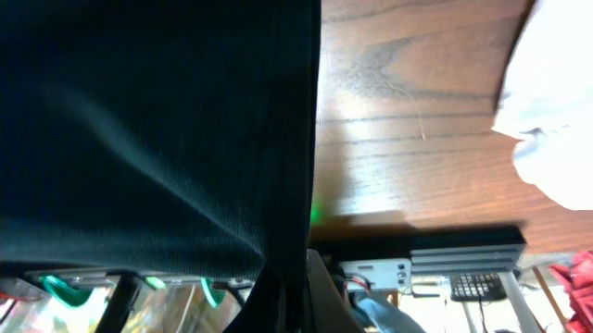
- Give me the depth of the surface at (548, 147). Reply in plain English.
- I'd estimate 16.1 cm.
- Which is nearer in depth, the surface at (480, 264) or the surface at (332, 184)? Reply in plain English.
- That would be the surface at (332, 184).
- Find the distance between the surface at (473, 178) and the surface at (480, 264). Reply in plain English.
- About 11.6 cm apart.
